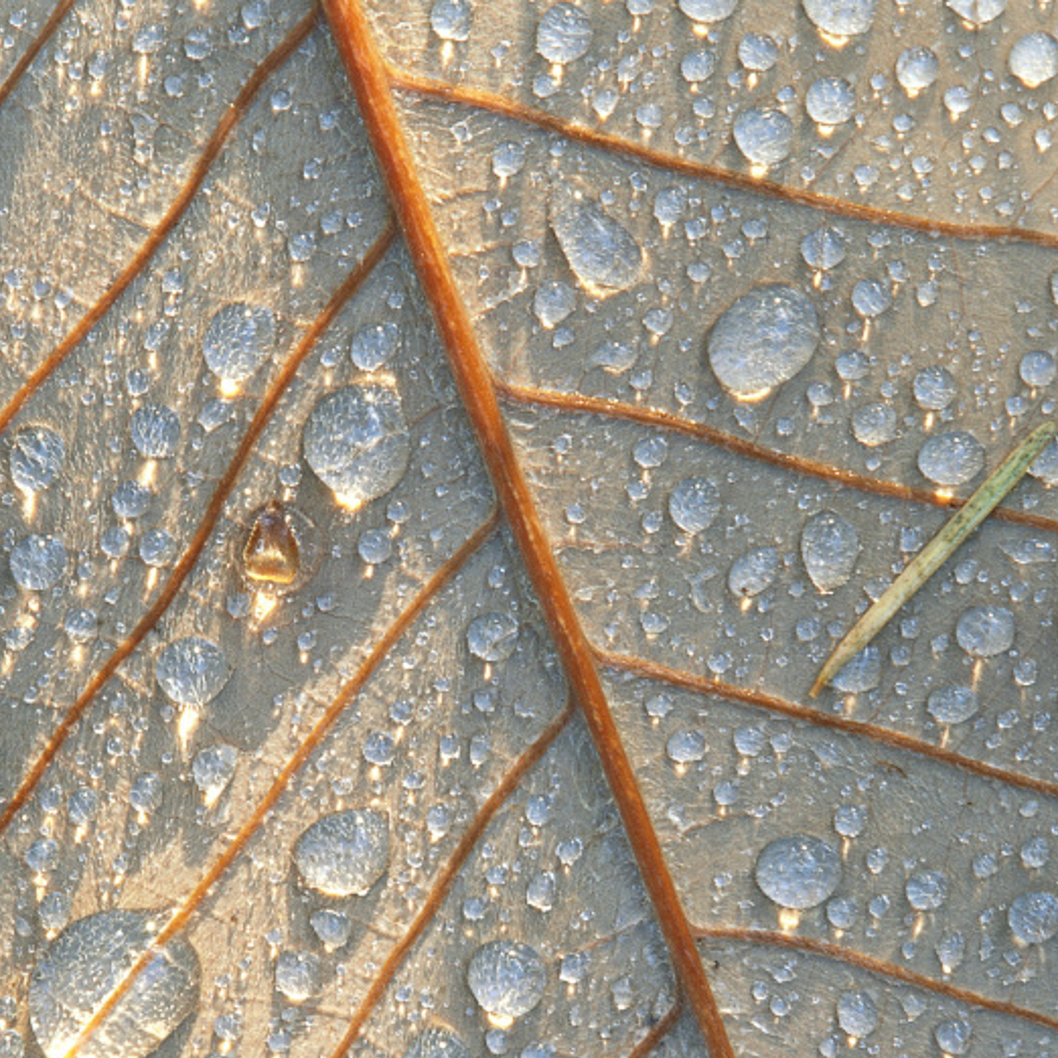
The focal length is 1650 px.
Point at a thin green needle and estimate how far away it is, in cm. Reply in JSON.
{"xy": [937, 550], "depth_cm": 7.7}
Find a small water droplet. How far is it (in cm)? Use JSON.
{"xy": [94, 988], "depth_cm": 7.8}
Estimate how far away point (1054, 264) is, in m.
0.077
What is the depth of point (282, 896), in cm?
7.7
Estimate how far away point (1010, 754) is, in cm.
7.7
